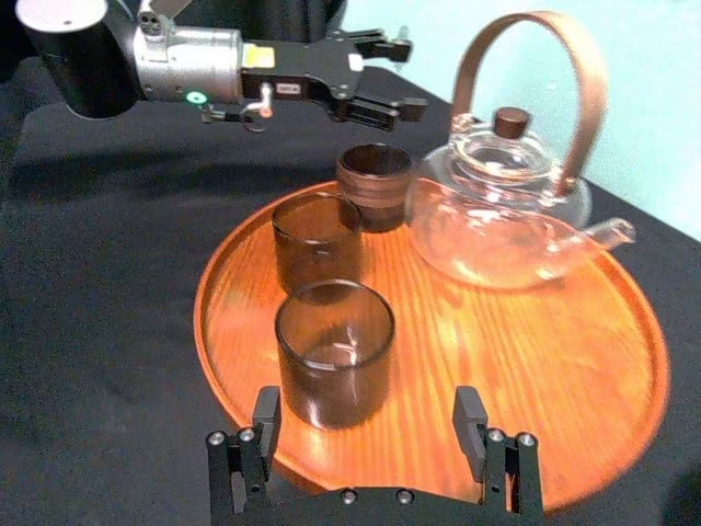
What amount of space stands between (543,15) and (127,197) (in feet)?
1.350

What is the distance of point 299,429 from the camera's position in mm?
248

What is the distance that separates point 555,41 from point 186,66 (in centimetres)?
41.3

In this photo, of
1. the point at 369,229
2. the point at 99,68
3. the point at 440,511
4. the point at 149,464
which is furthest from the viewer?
the point at 369,229

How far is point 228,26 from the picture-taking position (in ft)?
3.037

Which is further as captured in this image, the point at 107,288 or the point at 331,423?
the point at 107,288

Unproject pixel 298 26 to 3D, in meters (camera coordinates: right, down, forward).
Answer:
(-0.122, -0.541, 0.954)

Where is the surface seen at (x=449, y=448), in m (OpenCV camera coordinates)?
(0.054, 0.100, 0.241)

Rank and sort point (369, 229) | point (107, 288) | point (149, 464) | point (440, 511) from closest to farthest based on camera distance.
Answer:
point (440, 511), point (149, 464), point (107, 288), point (369, 229)

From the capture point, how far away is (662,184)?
428 mm

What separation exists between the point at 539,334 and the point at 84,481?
294mm

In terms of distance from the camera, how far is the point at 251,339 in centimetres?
30.0

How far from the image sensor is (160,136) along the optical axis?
57.8 centimetres

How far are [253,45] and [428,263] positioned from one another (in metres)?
0.232

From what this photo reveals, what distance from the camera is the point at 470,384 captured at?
0.274 meters

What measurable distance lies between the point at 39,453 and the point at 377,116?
0.317 meters

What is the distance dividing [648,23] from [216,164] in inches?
18.44

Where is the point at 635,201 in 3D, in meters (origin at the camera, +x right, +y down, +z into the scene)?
(0.302, -0.074, 0.457)

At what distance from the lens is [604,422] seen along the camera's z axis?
0.253 m

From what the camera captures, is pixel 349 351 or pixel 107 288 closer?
pixel 349 351

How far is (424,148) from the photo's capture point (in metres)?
0.558

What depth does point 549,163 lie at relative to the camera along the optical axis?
0.303m

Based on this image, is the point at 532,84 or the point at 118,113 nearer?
the point at 118,113
